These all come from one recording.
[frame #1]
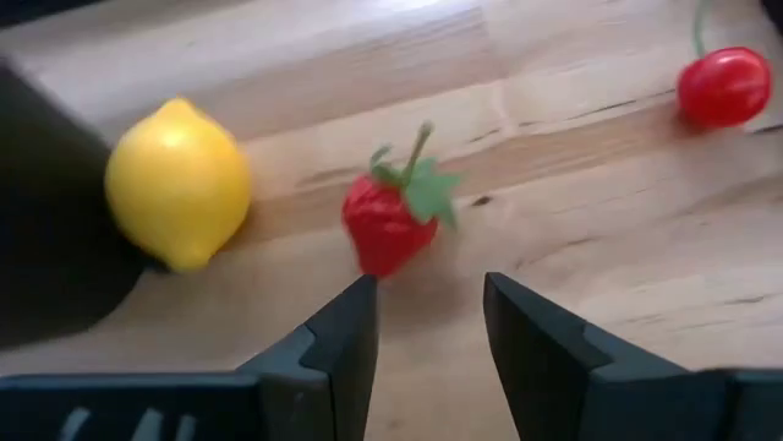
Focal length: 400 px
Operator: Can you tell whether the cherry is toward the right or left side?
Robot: Right.
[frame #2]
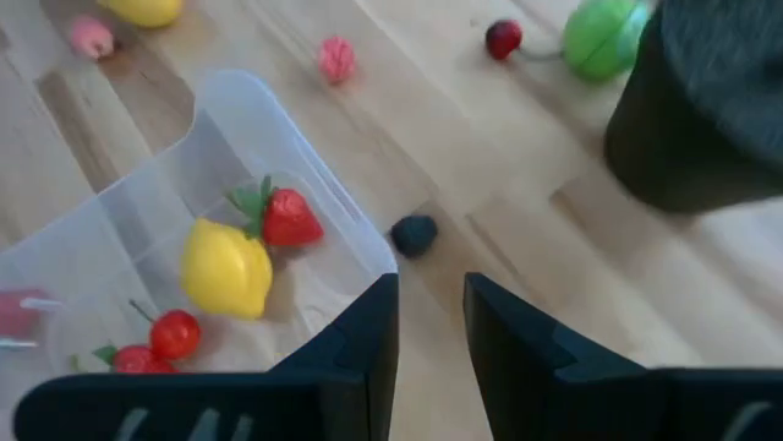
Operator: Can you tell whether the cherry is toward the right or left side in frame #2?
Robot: Left.
